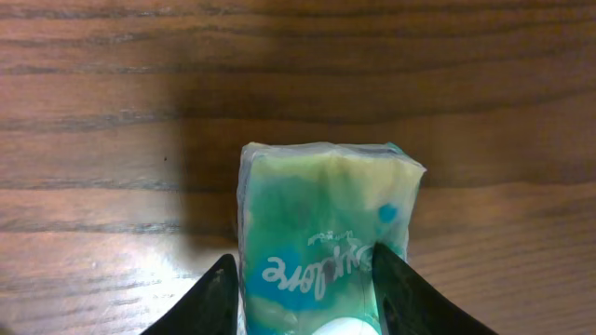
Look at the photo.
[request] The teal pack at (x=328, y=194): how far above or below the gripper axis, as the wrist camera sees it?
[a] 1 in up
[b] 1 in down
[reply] [a]
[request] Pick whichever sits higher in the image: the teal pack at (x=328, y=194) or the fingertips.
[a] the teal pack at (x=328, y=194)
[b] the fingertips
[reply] [a]
